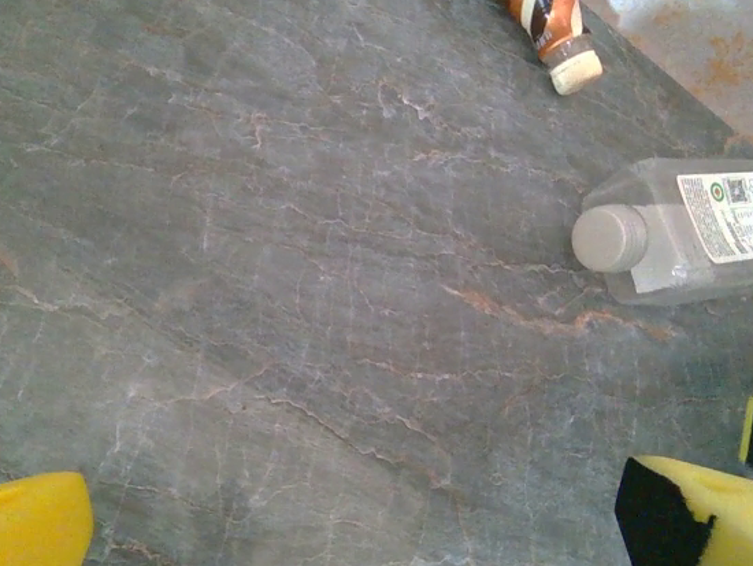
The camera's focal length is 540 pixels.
Is the gripper going to be short of the bottle at (x=675, y=230) even after moving 0.5m in the direction it points? -> Nope.
Is the gripper going to be short of the white label at (x=727, y=204) even after moving 0.17m in the direction it points? -> Yep.
Which direction and how far sideways to align the fingertips with the bottle at (x=675, y=230)? I need it in metres. -> right 0.188
left/right distance from the fingertips to the white label at (x=727, y=204)
I need it in metres. -> right 0.241
